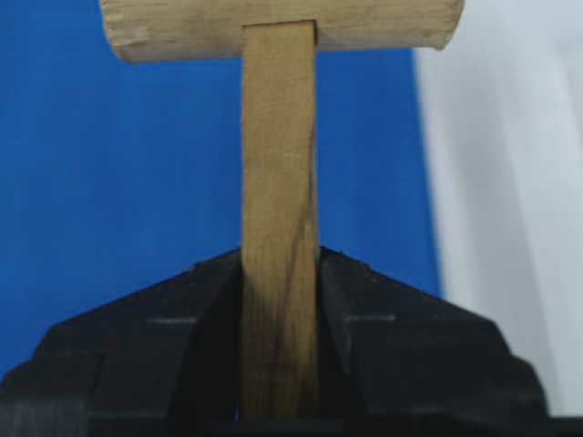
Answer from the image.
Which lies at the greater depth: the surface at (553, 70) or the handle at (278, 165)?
the surface at (553, 70)
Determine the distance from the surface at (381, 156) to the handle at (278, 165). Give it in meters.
0.191 meters
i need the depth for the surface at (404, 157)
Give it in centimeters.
30.8 centimeters
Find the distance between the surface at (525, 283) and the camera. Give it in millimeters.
285 millimeters
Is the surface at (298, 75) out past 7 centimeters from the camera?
yes
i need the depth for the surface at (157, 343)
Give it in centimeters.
7.6 centimeters
